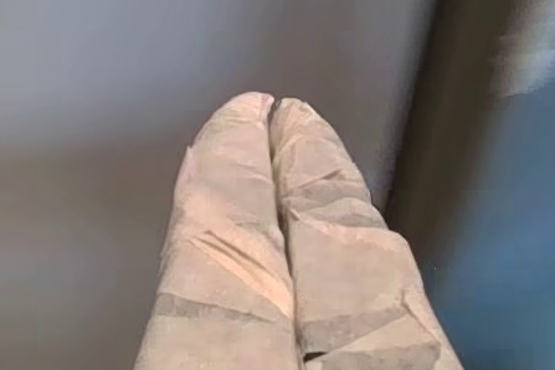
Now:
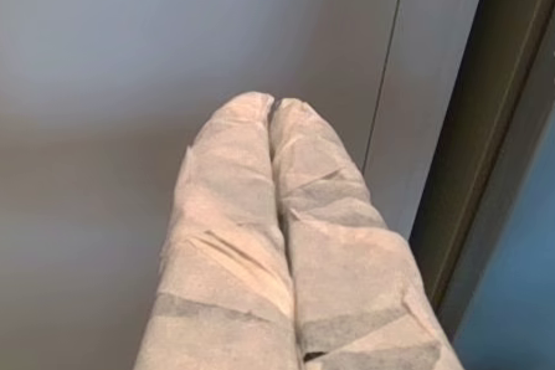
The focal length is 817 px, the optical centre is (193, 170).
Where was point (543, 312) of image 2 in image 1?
[506, 312]
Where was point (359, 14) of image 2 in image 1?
[310, 24]
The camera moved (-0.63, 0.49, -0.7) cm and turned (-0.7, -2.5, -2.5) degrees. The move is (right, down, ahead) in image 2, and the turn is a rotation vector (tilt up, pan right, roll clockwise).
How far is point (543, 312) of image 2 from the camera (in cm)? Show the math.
In image 1: (506, 312)
Lens distortion: small
Without the rotation = (506, 312) rotated by (0.7, 2.5, 2.5) degrees = (540, 319)
Parallax in y = 319 - 312 = 7 px, too small to triangulate
Estimated depth ≈ 85.7 cm
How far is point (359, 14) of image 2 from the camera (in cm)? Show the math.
In image 1: (310, 24)
Lens distortion: small
Without the rotation = (310, 24) rotated by (0.7, 2.5, 2.5) degrees = (353, 19)
Parallax in x = 353 - 359 = -6 px, too small to triangulate
Estimated depth ≈ 62.1 cm
